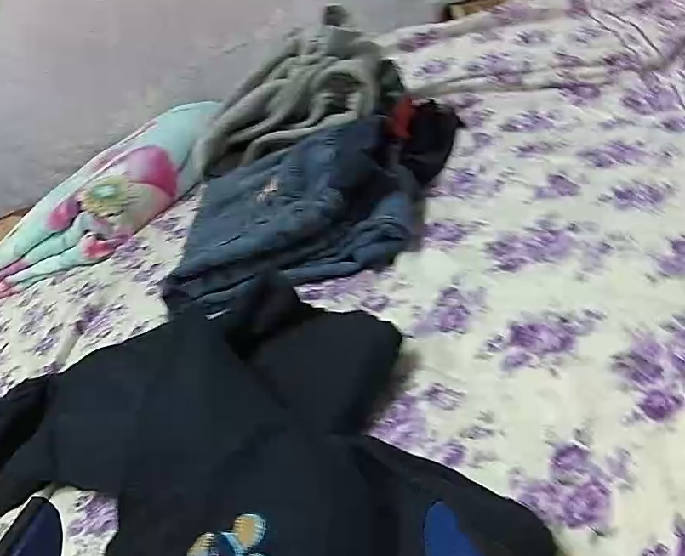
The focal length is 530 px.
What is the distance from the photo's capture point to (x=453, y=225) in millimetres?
415

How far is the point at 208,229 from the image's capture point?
1.668ft

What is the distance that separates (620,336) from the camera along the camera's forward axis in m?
0.24

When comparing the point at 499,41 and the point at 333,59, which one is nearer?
the point at 333,59

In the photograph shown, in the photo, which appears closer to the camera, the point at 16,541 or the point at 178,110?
the point at 16,541

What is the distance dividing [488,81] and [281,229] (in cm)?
42.9

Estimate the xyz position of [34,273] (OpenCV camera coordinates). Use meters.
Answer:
(-0.533, -0.024, 0.806)

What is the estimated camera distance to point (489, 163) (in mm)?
490

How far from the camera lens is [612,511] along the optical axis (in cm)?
16.6

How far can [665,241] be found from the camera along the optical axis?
0.29 metres

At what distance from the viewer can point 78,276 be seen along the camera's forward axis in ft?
2.32

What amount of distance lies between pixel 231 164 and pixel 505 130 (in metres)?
0.31

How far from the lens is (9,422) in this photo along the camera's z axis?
1.077 ft

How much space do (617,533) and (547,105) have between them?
21.09 inches

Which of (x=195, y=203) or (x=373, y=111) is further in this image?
(x=195, y=203)

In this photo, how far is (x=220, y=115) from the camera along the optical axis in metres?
0.59

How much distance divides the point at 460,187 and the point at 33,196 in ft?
3.84

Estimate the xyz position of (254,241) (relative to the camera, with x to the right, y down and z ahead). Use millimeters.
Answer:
(-71, -30, 426)

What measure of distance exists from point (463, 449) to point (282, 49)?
20.34 inches

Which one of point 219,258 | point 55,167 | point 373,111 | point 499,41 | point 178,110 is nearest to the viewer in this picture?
point 219,258

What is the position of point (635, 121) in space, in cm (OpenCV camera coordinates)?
(31.1, -17.3, 47.2)

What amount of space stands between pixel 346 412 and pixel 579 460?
11.9 centimetres

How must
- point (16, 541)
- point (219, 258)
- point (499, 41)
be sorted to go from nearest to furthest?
point (16, 541) < point (219, 258) < point (499, 41)
